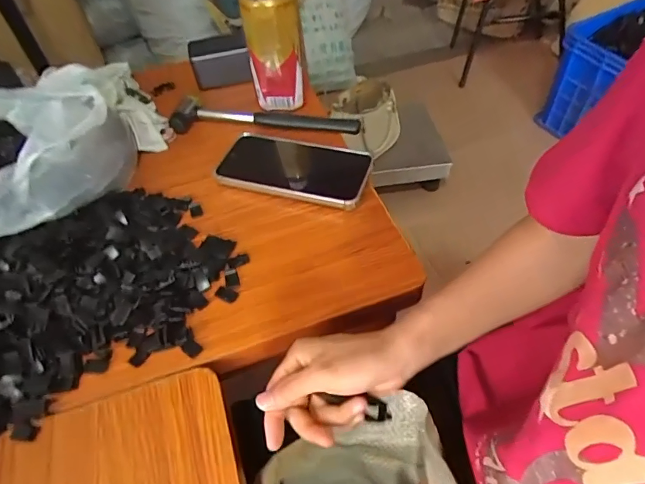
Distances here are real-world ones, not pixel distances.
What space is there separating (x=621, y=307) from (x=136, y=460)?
1.047 ft

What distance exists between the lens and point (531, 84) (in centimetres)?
152.5

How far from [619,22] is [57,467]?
5.070 feet

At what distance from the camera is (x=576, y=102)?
4.113ft

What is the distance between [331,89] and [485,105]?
1.717 feet

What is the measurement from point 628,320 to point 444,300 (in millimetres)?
171

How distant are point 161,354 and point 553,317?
32.8 cm

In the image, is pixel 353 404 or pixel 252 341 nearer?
pixel 353 404

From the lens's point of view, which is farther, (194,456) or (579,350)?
(194,456)

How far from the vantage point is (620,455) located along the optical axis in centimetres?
16.4

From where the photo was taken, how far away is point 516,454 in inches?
8.68

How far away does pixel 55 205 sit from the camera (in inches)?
16.37

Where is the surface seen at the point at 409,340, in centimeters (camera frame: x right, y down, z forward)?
(6.4, 7.3, 32.9)

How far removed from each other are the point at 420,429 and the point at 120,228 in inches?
13.86

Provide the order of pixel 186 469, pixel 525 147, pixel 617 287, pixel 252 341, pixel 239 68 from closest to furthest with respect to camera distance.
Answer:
pixel 617 287 < pixel 186 469 < pixel 252 341 < pixel 239 68 < pixel 525 147

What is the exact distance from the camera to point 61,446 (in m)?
0.329

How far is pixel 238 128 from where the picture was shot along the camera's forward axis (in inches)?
22.27

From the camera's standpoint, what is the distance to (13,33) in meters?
1.016

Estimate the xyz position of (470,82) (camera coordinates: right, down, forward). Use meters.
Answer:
(0.496, -0.535, 1.499)

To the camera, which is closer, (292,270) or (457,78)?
(292,270)

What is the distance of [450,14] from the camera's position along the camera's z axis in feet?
5.791

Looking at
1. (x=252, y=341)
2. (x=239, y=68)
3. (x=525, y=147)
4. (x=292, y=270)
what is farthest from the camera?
(x=525, y=147)

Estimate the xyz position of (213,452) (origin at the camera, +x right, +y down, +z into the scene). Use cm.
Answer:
(-7.9, 15.3, 32.4)
